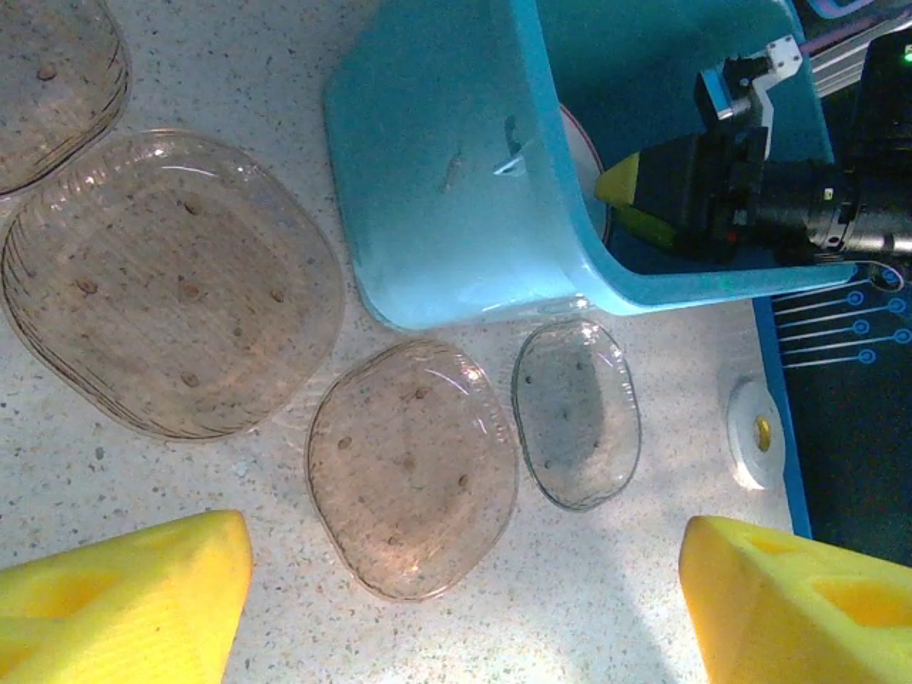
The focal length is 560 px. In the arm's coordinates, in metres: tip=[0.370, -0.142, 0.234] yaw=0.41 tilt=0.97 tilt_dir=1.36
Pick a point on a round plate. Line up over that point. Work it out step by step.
Round plate: at (173, 281)
Going straight down, the gripper lands at: (162, 507)
Offset right in the picture ≈ -0.010 m
Offset up in the picture ≈ 0.109 m
Picture right, in the arm's axes = (cos(yaw), sin(yaw)) = (cos(0.41), sin(0.41)) = (0.917, 0.399)
Picture up, in the arm's axes = (-sin(yaw), cos(yaw)) = (-0.399, 0.917)
Move = offset right × picture right + offset up × picture up = -0.010 × (0.917, 0.399) + 0.109 × (-0.399, 0.917) = (-0.053, 0.096) m
Target = tip + move = (0.370, -0.142) + (-0.053, 0.096) = (0.317, -0.046) m
Length of the move = √((-0.053)² + 0.096²) = 0.110 m
Lined up before the move (within 0.02 m)? 0.110 ≥ 0.02, so no
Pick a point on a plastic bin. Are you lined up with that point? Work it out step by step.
Plastic bin: at (445, 86)
Going straight down, the gripper lands at: (162, 507)
Offset right in the picture ≈ 0.063 m
Offset up in the picture ≈ 0.182 m
Picture right, in the arm's axes = (cos(yaw), sin(yaw)) = (cos(0.41), sin(0.41)) = (0.917, 0.399)
Picture up, in the arm's axes = (-sin(yaw), cos(yaw)) = (-0.399, 0.917)
Move = offset right × picture right + offset up × picture up = 0.063 × (0.917, 0.399) + 0.182 × (-0.399, 0.917) = (-0.015, 0.192) m
Target = tip + move = (0.370, -0.142) + (-0.015, 0.192) = (0.355, 0.050) m
Length of the move = √((-0.015)² + 0.192²) = 0.193 m
Lined up (within 0.02 m)? 0.193 ≥ 0.02, so no
